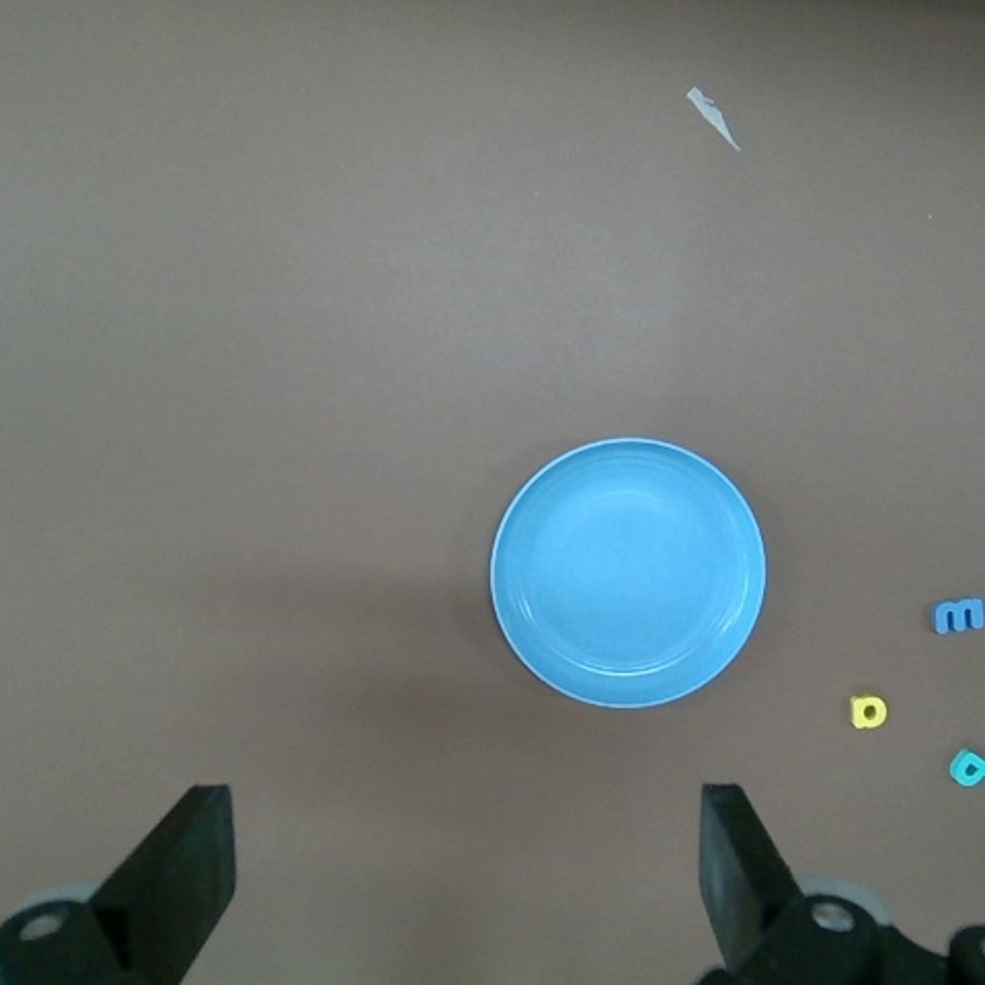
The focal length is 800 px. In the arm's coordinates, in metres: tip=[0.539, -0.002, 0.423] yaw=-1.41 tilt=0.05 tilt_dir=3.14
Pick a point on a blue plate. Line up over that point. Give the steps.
Blue plate: at (631, 573)
Spot straight below the gripper: (509, 513)
Error right in the picture ≈ 0.088 m
Error up in the picture ≈ -0.050 m
Picture right, in the arm's axes = (cos(yaw), sin(yaw)) = (cos(-1.41), sin(-1.41)) = (0.160, -0.987)
Picture up, in the arm's axes = (-sin(yaw), cos(yaw)) = (0.987, 0.160)
Move = error right × picture right + error up × picture up = 0.088 × (0.160, -0.987) + (-0.050) × (0.987, 0.160) = (-0.035, -0.095) m
New position = tip + move = (0.539, -0.002) + (-0.035, -0.095) = (0.504, -0.097) m
Distance to move = √((-0.035)² + (-0.095)²) = 0.101 m
Lined up to begin with (within 0.02 m)? 0.101 ≥ 0.02, so no
